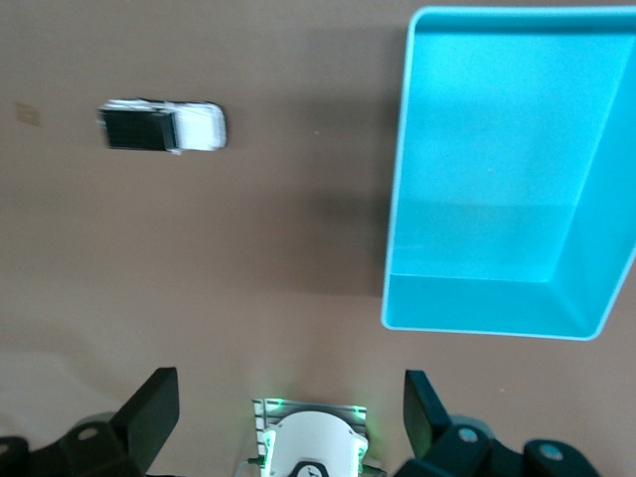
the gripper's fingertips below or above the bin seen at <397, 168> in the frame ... below
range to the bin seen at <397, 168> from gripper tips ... 10 in
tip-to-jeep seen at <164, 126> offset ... left by 6 in, up by 6 in and forward by 9 in
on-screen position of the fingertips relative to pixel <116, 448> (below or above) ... above
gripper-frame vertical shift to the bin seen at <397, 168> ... up by 4 in
